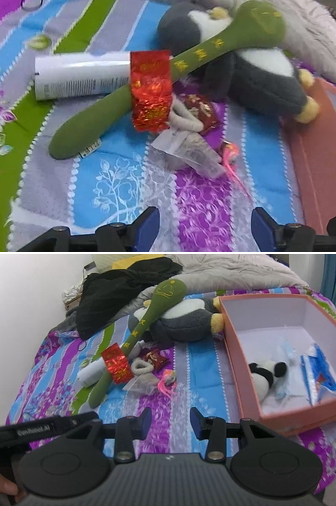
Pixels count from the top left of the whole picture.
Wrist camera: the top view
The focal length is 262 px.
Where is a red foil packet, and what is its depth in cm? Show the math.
Location: (151, 90)
Edges: (150, 50), (152, 132)
Apparent size = sqrt((152 - 150)^2 + (132 - 50)^2) = 82 px
Real size: about 10.2 cm
Distance from the camera = focal length * real size / apparent size = 262 * 10.2 / 82 = 32.6 cm
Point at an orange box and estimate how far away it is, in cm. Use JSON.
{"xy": [321, 177], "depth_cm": 38.2}
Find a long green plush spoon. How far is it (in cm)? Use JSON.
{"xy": [193, 59], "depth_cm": 34.5}
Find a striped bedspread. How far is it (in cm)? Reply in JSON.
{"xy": [123, 184], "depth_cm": 28.5}
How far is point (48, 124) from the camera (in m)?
0.280
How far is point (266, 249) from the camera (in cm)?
10.9
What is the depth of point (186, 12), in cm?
40.2
